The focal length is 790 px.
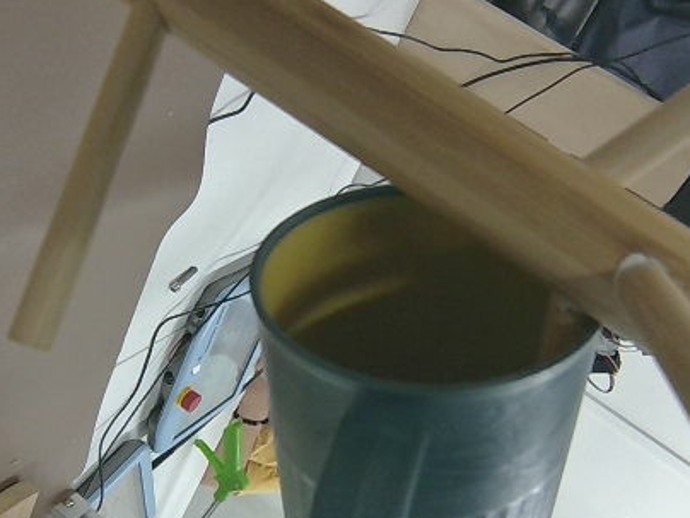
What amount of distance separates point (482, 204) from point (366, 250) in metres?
0.045

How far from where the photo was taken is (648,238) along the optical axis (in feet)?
0.498

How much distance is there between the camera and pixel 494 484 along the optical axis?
153mm

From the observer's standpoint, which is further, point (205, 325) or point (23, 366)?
point (205, 325)

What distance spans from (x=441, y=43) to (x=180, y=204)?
61.0cm

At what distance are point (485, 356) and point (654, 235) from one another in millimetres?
59

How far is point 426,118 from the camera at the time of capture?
16.1cm

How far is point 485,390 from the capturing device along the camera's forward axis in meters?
0.142

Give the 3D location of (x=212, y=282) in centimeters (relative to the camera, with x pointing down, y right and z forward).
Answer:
(3.0, -16.5, 98.7)

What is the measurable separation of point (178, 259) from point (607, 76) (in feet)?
1.876

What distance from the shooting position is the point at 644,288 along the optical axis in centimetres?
14.3

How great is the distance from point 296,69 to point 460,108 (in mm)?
35

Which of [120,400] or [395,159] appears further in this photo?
[120,400]

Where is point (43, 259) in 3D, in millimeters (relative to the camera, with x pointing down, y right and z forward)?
(0, -64, 168)

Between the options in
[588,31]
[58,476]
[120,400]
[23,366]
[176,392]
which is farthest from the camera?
[588,31]

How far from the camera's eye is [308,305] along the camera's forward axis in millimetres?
198

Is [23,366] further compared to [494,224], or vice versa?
[23,366]

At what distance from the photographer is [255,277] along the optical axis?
6.89 inches

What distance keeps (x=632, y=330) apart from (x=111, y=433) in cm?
91.7

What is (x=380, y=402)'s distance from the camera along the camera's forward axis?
144mm

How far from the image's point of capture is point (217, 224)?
90.0cm

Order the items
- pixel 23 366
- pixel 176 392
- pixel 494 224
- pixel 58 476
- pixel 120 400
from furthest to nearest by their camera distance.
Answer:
pixel 176 392 → pixel 120 400 → pixel 58 476 → pixel 23 366 → pixel 494 224

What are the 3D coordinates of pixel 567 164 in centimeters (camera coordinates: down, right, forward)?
(-1.8, 4.4, 15.9)
